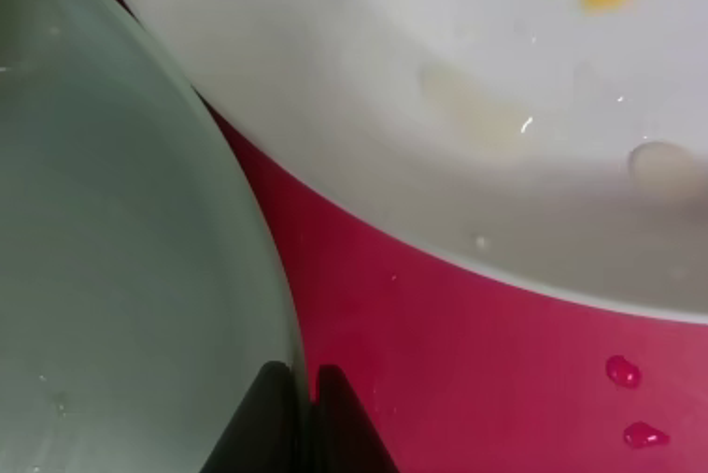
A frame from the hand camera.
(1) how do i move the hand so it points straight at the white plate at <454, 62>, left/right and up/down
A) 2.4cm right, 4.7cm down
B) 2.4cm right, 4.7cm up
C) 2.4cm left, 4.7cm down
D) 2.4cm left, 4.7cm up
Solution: B)
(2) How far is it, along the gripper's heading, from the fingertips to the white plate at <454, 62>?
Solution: 2.1cm
